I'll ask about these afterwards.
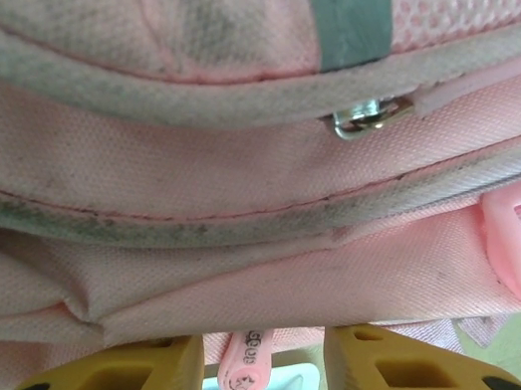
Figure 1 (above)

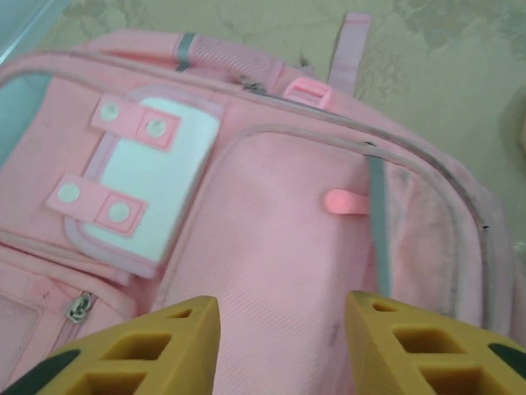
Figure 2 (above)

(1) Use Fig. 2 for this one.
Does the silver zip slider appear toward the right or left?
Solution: left
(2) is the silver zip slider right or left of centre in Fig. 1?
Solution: right
